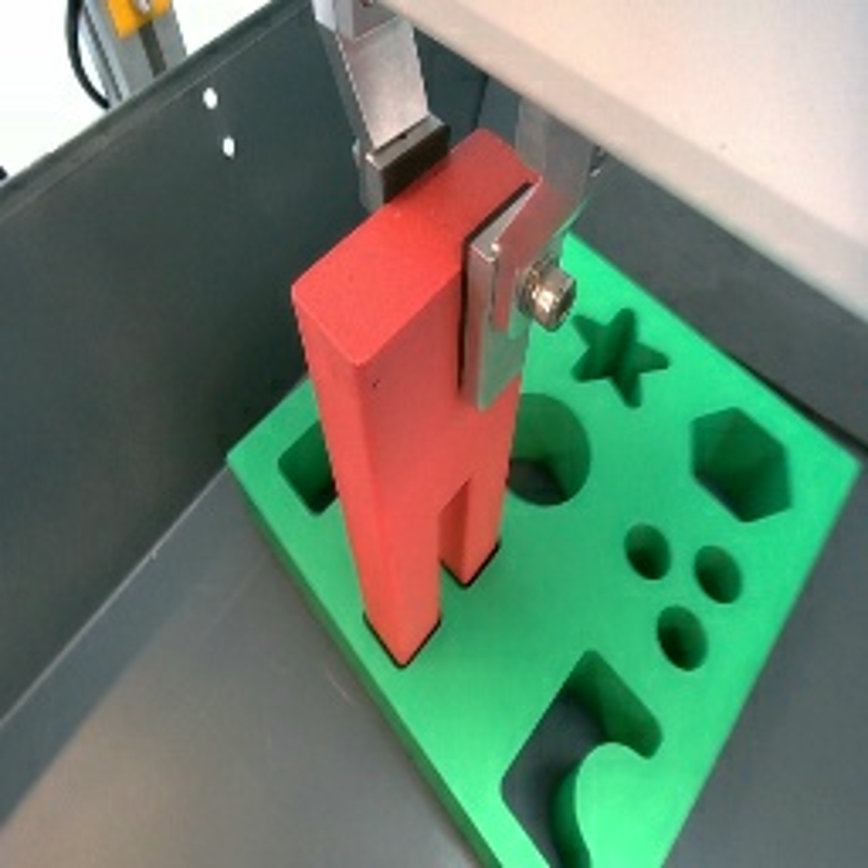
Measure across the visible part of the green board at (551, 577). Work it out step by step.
True size: about 24.2 cm
Opposite edges: (375, 692), (799, 417)
Apparent size = sqrt((799 - 375)^2 + (692 - 417)^2) = 505 px
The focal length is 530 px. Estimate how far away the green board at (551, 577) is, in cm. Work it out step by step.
Distance from the camera = focal length * true size / apparent size = 530 * 24.2 / 505 = 25.4 cm
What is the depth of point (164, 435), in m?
0.292
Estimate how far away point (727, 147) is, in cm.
6.4
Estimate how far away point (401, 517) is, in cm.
15.3
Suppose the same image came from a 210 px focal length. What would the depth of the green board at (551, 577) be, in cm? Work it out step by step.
Distance from the camera = focal length * true size / apparent size = 210 * 24.2 / 505 = 10.1 cm
